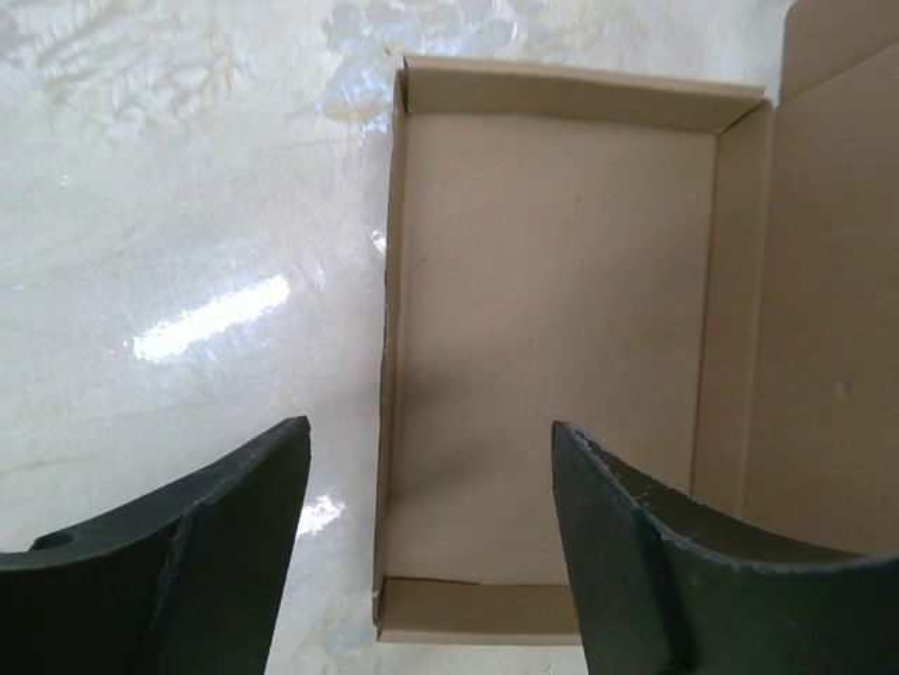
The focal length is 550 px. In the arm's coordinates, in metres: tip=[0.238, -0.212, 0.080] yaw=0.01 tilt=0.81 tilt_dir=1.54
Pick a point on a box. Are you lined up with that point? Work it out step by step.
Box: pixel (653, 263)
Where the gripper would land if it went straight down: (427, 397)
Offset right in the image ≈ 0.093 m
Offset up in the image ≈ 0.054 m
Image right, in the arm's axes = (cos(yaw), sin(yaw)) = (cos(0.01), sin(0.01)) = (1.000, 0.010)
Image up, in the arm's axes = (-sin(yaw), cos(yaw)) = (-0.010, 1.000)
Move = offset right * image right + offset up * image up = 0.093 * (1.000, 0.010) + 0.054 * (-0.010, 1.000) = (0.092, 0.055) m
New position = tip + move = (0.238, -0.212) + (0.092, 0.055) = (0.330, -0.157) m
Distance to move = sqrt(0.092^2 + 0.055^2) = 0.107 m
Lined up (within 0.02 m)? 0.107 >= 0.02, so no
